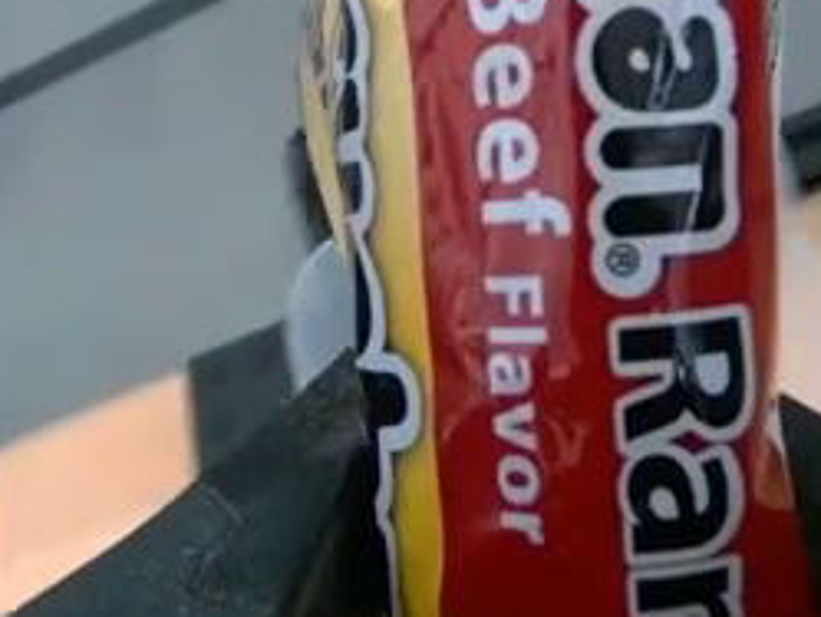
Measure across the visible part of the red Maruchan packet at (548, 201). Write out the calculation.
Actual size ≈ 3.0 cm
Edges: (331, 211), (775, 191)
Size in the image = sqrt((775 - 331)^2 + (211 - 191)^2) = 444 px
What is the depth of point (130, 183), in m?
1.671
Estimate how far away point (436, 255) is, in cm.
6.7
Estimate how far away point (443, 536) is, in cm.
6.8
